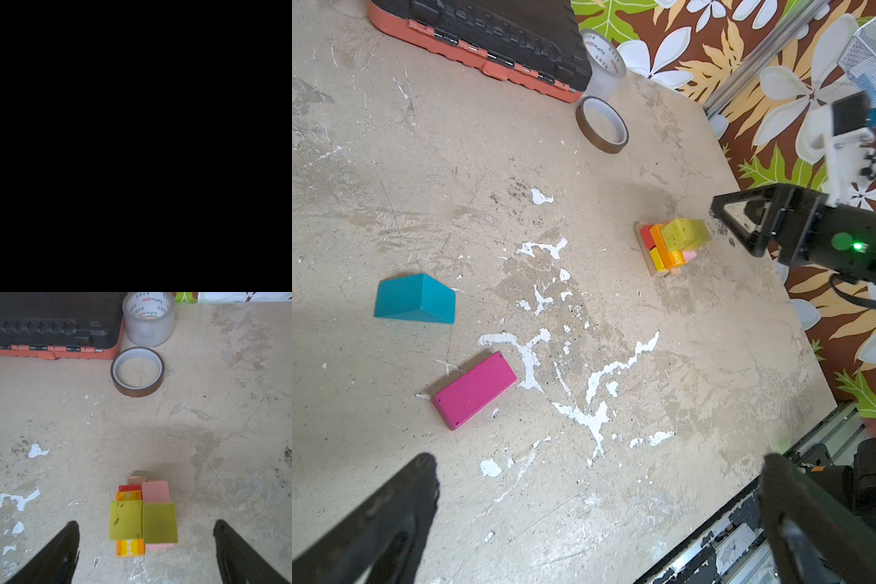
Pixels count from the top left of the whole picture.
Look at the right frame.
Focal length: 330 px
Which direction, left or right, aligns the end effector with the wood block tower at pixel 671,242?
Right
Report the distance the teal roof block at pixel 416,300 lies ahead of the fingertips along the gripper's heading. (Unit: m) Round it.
Around 0.16 meters
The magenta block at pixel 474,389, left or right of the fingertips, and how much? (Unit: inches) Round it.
4 inches left
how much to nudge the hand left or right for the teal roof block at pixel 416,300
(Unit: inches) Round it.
5 inches left
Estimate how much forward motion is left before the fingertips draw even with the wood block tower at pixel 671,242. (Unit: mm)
Around 340 millimeters
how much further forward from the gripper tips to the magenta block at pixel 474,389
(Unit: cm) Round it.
Around 14 centimeters
